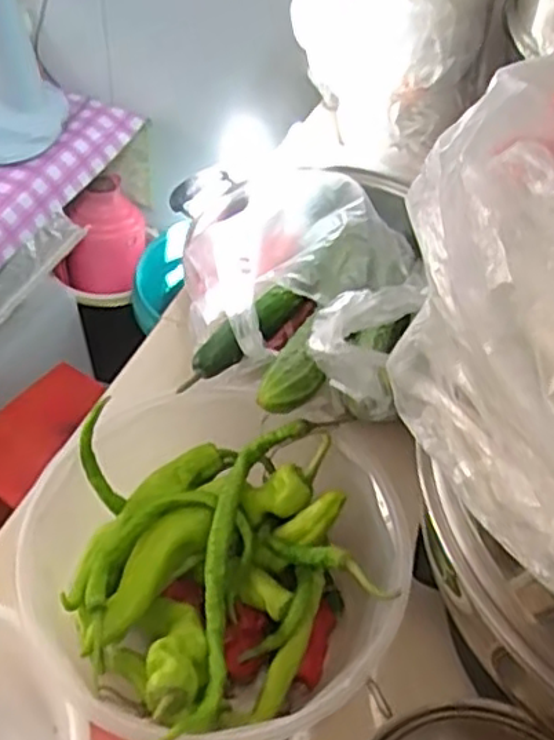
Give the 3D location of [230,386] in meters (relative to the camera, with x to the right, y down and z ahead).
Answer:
(-0.034, 0.012, 0.578)

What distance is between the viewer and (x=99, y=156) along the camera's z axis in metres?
1.306

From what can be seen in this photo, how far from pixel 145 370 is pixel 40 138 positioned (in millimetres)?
633

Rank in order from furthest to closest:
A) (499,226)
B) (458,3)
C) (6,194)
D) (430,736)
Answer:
1. (6,194)
2. (458,3)
3. (430,736)
4. (499,226)

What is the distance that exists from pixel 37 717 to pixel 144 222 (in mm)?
1084

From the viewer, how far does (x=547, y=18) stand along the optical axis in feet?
2.159

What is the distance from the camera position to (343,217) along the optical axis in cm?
62.7

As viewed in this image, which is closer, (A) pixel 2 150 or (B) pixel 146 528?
(B) pixel 146 528

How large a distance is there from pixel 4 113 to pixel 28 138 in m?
0.090

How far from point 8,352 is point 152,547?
3.070 feet

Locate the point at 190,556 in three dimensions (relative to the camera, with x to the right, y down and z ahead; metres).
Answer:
(-0.058, 0.125, 0.545)

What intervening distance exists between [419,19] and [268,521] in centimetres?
47.6

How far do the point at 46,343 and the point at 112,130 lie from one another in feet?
1.286

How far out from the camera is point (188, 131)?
64.99 inches

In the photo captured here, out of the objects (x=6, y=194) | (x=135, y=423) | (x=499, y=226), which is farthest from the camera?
(x=6, y=194)

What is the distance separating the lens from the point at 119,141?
132.2cm

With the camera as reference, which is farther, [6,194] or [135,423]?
[6,194]

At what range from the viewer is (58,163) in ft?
4.006

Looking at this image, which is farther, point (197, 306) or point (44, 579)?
point (197, 306)

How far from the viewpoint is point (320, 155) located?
33.77 inches

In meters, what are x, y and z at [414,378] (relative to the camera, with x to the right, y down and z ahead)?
(0.063, 0.004, 0.365)

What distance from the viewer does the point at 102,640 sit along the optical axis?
488 mm

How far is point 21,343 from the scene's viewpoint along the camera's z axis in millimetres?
1369
